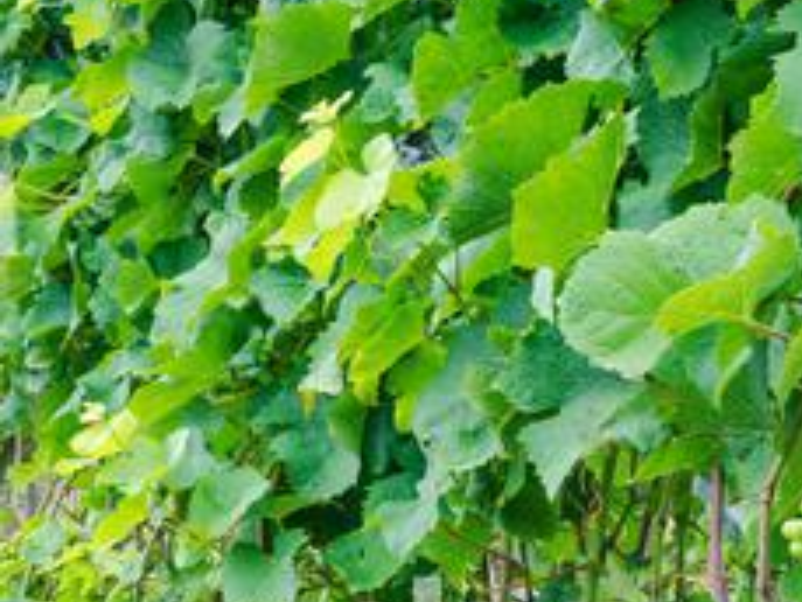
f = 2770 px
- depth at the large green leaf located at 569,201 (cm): 164
